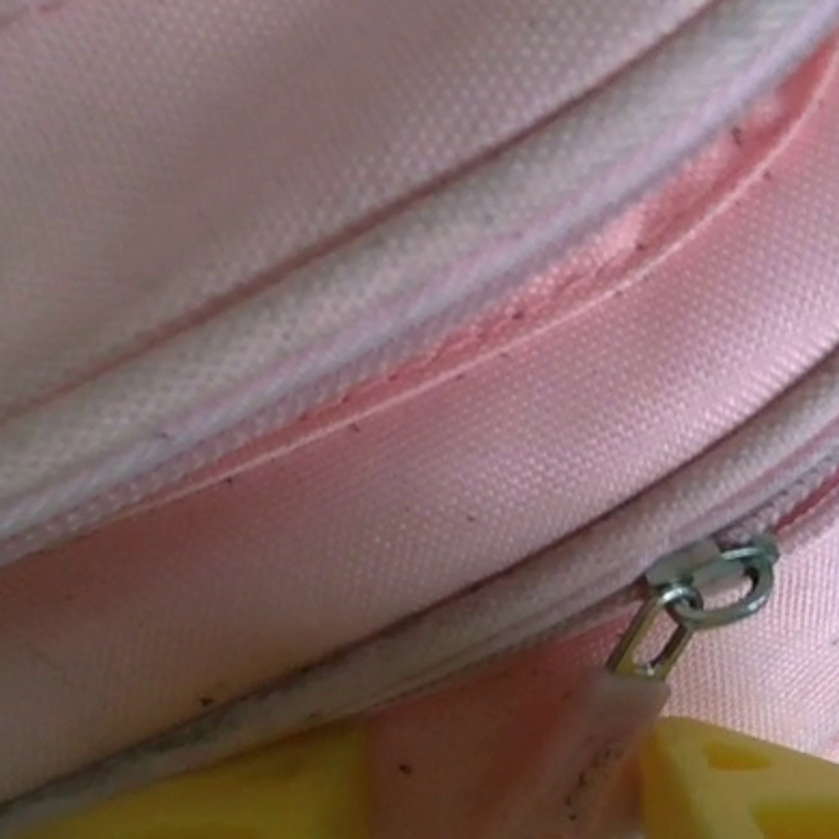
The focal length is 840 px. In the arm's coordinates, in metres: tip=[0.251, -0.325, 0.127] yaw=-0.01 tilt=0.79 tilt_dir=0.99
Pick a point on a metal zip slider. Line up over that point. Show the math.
Metal zip slider: pixel (683, 581)
Spot straight below the gripper: (507, 755)
Gap right in the image: about 0.003 m
Gap up in the image: about 0.018 m
Image right, in the arm's axes = (cos(yaw), sin(yaw)) = (cos(-0.01), sin(-0.01)) = (1.000, -0.010)
Image up, in the arm's axes = (-sin(yaw), cos(yaw)) = (0.010, 1.000)
Move = gap right * image right + gap up * image up = 0.003 * (1.000, -0.010) + 0.018 * (0.010, 1.000) = (0.003, 0.018) m
Target = tip + move = (0.251, -0.325) + (0.003, 0.018) = (0.254, -0.307) m
Distance to move = sqrt(0.003^2 + 0.018^2) = 0.018 m
Lined up before the move (within 0.02 m)? 0.018 < 0.02, so yes
